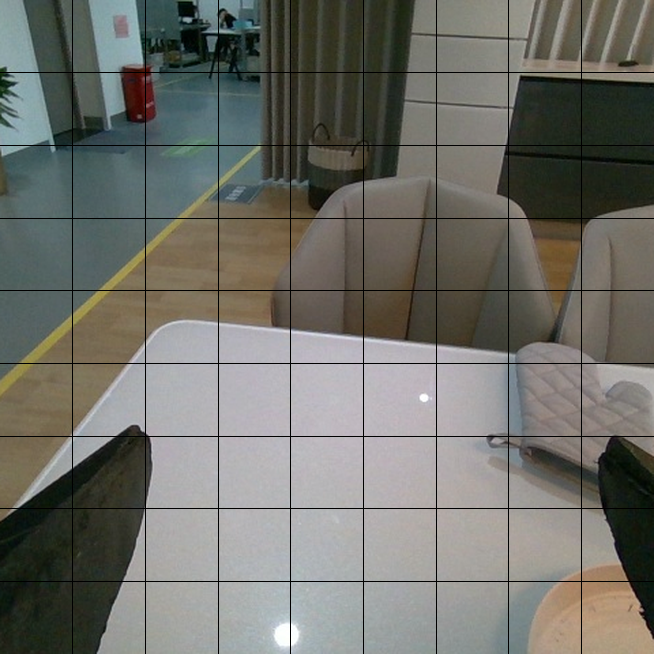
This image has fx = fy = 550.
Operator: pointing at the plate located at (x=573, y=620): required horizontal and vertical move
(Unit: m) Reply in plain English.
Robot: To line the gripper up with the plate located at (x=573, y=620), it should move 0.187 m to the right and 0.332 m down.
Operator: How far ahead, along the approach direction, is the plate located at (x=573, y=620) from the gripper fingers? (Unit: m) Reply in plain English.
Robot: Only counting the approach direction, the plate located at (x=573, y=620) is forward of the fingertip plane by 0.173 m.
